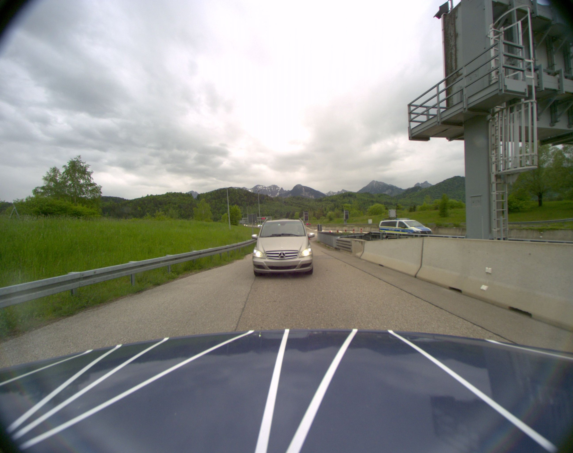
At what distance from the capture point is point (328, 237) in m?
15.7

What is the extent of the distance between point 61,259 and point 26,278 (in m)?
1.40

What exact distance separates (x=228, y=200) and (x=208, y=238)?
1273cm

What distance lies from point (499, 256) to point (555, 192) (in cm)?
4649

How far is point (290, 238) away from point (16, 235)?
33.0 feet

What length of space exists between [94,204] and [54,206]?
2180 centimetres

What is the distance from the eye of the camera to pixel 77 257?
6571 mm

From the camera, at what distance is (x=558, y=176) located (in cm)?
2954

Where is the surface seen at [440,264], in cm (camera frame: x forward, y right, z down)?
(497, 377, 89)

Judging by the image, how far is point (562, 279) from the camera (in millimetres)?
2867

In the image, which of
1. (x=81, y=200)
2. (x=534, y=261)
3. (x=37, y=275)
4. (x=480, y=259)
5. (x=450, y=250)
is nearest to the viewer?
(x=534, y=261)

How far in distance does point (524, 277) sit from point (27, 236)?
14199mm

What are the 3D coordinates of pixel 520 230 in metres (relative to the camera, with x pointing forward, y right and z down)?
(15.99, 18.50, 0.15)

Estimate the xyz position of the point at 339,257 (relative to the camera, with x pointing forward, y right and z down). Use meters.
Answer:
(10.66, 2.76, 1.50)

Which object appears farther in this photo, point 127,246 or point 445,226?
point 445,226

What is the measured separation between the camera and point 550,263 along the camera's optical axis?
3.00 m

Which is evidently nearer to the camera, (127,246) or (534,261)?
(534,261)

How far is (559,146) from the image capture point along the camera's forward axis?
31.0 ft

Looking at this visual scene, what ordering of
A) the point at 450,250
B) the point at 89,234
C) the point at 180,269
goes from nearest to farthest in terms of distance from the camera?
the point at 450,250 → the point at 180,269 → the point at 89,234

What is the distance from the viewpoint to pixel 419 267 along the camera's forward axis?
571cm

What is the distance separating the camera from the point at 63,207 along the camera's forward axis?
15.7 m

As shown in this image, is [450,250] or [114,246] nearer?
[450,250]

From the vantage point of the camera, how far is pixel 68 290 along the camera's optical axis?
3.90 m
